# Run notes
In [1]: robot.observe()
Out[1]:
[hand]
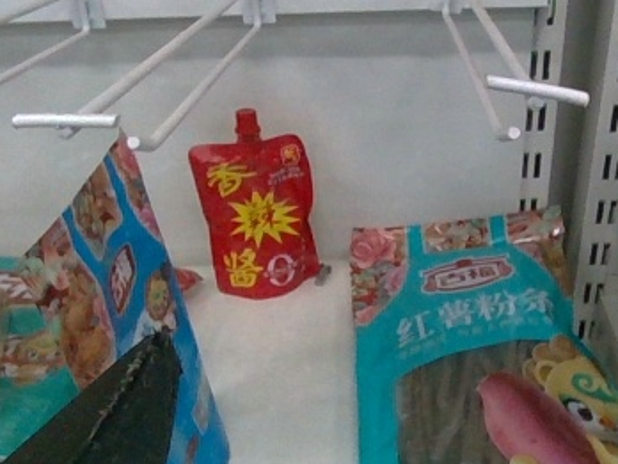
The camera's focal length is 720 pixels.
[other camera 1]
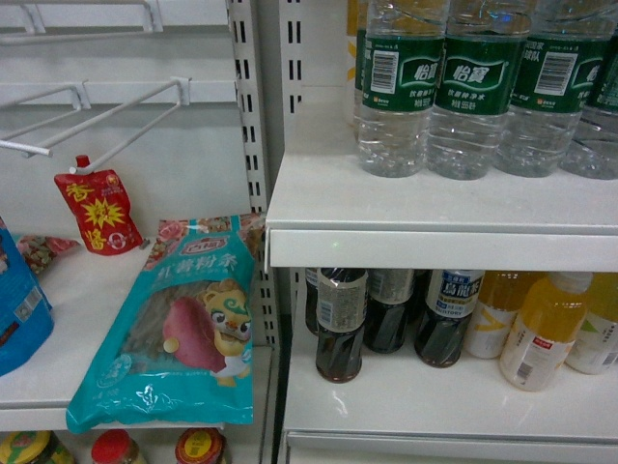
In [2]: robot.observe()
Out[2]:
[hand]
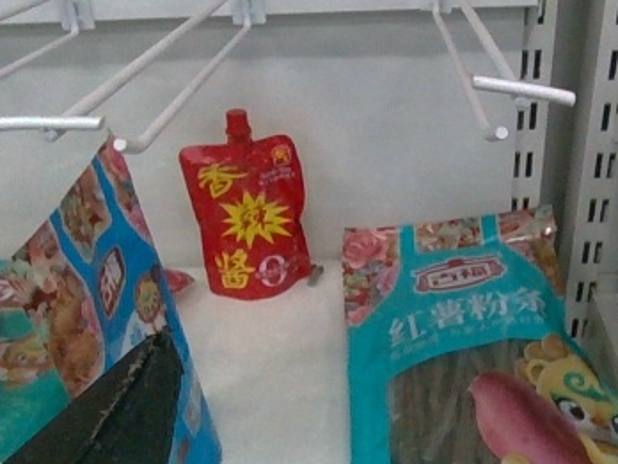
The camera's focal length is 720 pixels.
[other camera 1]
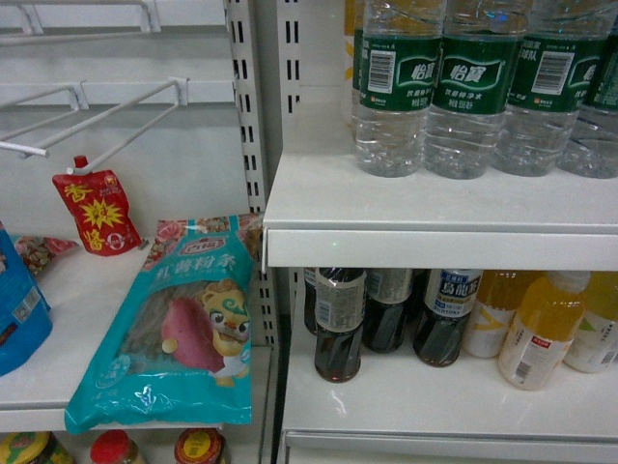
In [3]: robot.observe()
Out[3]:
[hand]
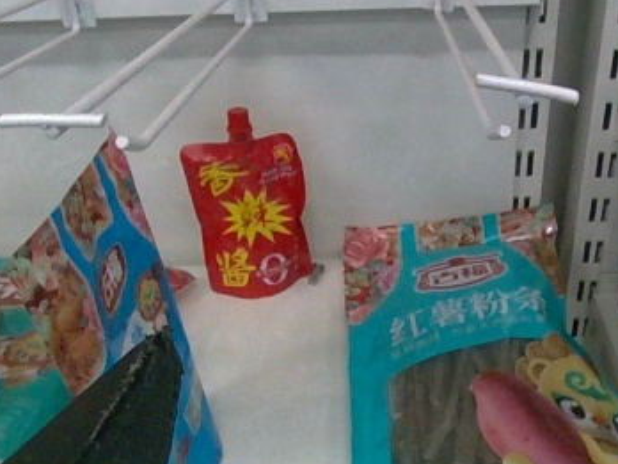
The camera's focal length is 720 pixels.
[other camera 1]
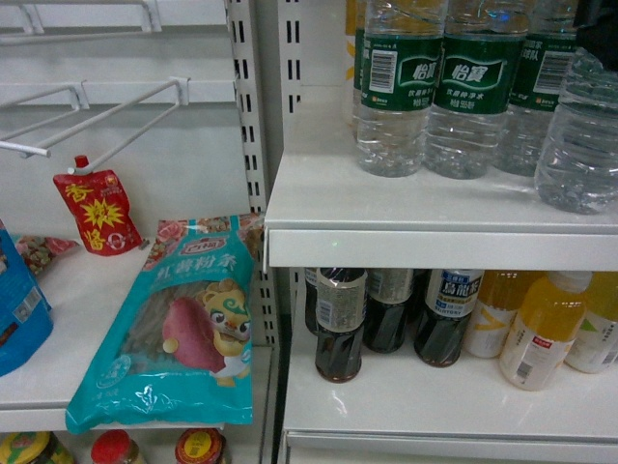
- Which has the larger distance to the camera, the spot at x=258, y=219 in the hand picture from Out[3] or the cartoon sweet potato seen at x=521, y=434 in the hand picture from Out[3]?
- the spot at x=258, y=219 in the hand picture from Out[3]
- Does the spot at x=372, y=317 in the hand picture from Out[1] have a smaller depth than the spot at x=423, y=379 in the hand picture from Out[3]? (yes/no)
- no
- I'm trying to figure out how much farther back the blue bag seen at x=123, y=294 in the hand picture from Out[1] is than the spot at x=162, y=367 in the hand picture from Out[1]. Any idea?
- 31.5 centimeters
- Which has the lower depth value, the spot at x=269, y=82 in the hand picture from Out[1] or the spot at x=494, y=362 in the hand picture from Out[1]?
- the spot at x=494, y=362 in the hand picture from Out[1]
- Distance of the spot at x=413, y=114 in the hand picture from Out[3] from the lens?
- 62.8 centimeters
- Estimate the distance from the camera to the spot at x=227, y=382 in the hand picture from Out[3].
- 57.4 centimeters
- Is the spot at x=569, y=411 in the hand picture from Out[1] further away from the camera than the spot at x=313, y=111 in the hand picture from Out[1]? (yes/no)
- no
